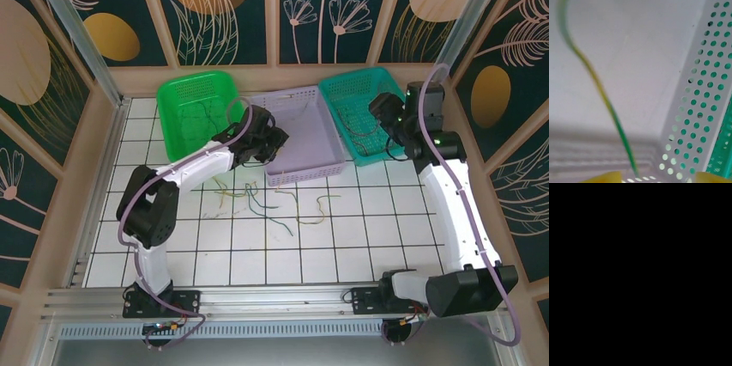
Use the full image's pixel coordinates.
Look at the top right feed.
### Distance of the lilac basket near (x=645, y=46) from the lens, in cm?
Roughly 25.0cm.

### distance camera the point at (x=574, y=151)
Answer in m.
Roughly 0.212m.

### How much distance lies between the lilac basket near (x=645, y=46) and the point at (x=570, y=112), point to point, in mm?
Roughly 114mm.

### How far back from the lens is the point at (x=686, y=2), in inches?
Roughly 11.2in.

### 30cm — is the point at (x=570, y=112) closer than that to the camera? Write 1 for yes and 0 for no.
1

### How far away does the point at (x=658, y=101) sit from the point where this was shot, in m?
Roughly 0.290m.

